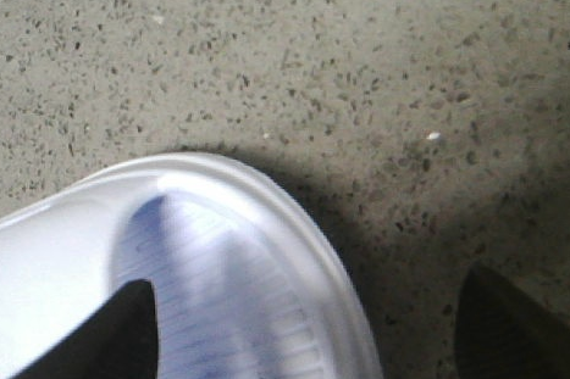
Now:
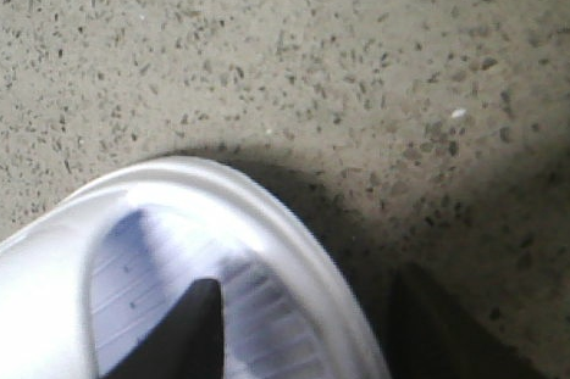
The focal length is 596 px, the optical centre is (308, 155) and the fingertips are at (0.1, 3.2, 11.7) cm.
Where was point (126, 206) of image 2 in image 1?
[155, 190]
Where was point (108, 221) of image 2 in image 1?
[137, 200]
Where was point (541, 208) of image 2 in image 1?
[494, 222]
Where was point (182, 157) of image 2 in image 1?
[194, 152]
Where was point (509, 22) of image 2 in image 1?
[483, 64]
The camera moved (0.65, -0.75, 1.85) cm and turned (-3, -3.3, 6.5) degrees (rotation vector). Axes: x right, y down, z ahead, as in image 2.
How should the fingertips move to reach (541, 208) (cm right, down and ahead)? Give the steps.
In image 1: (494, 222)
Lens distortion: small
With the camera's turn undone = (494, 222) rotated by (3, 3.3, -6.5) degrees = (536, 168)
Disparity in y = 168 - 208 = -40 px
Pixels from centre = 168 - 155 = 13 px
Depth = (focal length × move down - pixels from centre × move ahead) / disparity = (596 × (-0.75) - 13 × 1.85) / (-40) = (-447 - 24.05) / (-40) = -471.05 / (-40) = 11.8 cm
Right of the camera = (x - centre x) × depth / focal length = (541 - 308) × 11.8 / 596 = 4.6 cm
Down from the camera = (y - centre y) × depth / focal length = (208 - 155) × 11.8 / 596 = 1.0 cm
Offset = (right, down, depth) - fingertips = (4.6, 1.0, 11.8) - (0.1, 3.2, 11.7) = (4.5, -2.2, 0.1) cm
If I closed now, would that point be between the fingertips? no
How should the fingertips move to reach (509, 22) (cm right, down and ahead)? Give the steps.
In image 1: (483, 64)
Lens distortion: small
With the camera's turn undone = (483, 64) rotated by (3, 3.3, -6.5) degrees = (509, 8)
Disparity in y = 8 - 22 = -14 px
Pixels from centre = 8 - 155 = -147 px
Depth = (focal length × move down - pixels from centre × move ahead) / disparity = (596 × (-0.75) - (-147) × 1.85) / (-14) = (-447 - (-271.95)) / (-14) = -175.05 / (-14) = 12.5 cm
Right of the camera = (x - centre x) × depth / focal length = (509 - 308) × 12.5 / 596 = 4.2 cm
Down from the camera = (y - centre y) × depth / focal length = (22 - 155) × 12.5 / 596 = -2.8 cm
Offset = (right, down, depth) - fingertips = (4.2, -2.8, 12.5) - (0.1, 3.2, 11.7) = (4.1, -6.0, 0.8) cm
If I closed now, would that point be between the fingertips? no
